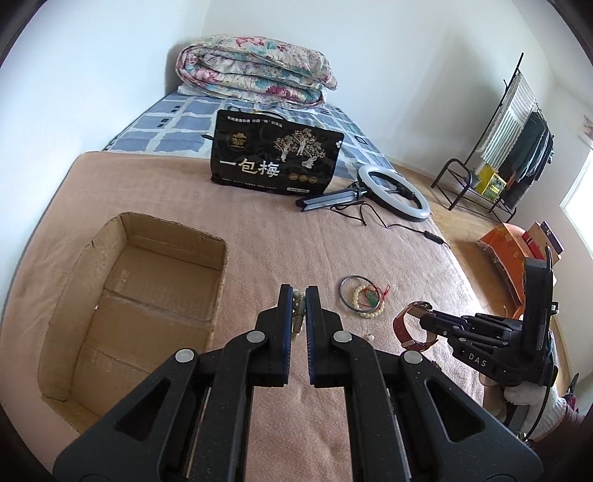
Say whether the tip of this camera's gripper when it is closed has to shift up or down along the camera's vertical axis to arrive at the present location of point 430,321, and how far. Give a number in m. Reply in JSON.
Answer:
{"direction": "down", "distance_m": 0.065}

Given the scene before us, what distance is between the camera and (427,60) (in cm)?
114.8

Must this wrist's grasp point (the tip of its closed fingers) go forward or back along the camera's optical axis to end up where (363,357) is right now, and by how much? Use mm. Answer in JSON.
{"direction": "back", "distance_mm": 68}

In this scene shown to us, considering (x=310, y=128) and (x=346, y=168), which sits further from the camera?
(x=346, y=168)

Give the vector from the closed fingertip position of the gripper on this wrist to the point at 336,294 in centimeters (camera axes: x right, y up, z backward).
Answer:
(5.9, -5.7, -20.5)

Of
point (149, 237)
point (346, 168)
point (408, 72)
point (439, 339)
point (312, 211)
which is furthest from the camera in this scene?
point (408, 72)

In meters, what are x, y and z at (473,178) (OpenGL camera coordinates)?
(1.569, 0.493, -1.545)

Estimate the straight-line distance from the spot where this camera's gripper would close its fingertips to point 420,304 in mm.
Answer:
179

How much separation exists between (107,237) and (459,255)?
160.8cm

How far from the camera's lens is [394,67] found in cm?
121.3

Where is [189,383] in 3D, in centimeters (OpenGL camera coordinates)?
(-3.1, -4.2, -4.9)

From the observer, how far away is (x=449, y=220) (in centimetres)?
148.6

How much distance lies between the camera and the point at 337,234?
0.433 meters

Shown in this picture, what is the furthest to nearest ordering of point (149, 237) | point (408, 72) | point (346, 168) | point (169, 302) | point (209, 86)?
point (408, 72) → point (209, 86) → point (346, 168) → point (149, 237) → point (169, 302)

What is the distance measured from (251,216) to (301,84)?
0.824m

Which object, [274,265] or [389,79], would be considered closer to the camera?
[274,265]

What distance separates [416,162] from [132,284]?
2235 mm

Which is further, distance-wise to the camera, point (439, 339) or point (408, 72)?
point (408, 72)

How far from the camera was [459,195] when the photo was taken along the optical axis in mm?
1521

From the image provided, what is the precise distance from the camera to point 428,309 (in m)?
0.226

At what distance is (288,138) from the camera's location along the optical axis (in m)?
0.384

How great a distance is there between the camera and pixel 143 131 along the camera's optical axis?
51.9 centimetres

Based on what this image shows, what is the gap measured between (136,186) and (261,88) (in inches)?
30.81

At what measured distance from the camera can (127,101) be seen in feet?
1.564

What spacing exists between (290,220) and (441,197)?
1.903 m

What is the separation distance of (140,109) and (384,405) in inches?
37.10

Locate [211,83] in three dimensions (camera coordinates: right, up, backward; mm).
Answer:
(-375, 658, -793)
